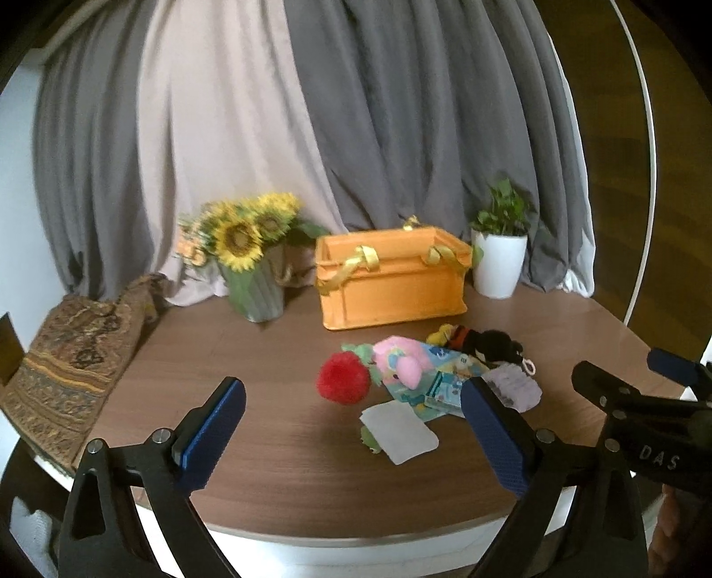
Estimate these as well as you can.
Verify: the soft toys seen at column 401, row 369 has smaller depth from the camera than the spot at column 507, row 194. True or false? True.
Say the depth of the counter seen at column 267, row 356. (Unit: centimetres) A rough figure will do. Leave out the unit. 47
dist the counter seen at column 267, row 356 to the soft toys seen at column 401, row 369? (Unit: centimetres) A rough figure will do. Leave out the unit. 24
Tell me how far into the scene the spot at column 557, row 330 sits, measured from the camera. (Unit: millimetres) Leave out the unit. 453
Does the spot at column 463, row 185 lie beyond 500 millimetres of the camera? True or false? True.
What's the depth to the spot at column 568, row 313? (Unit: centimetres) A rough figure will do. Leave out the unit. 50
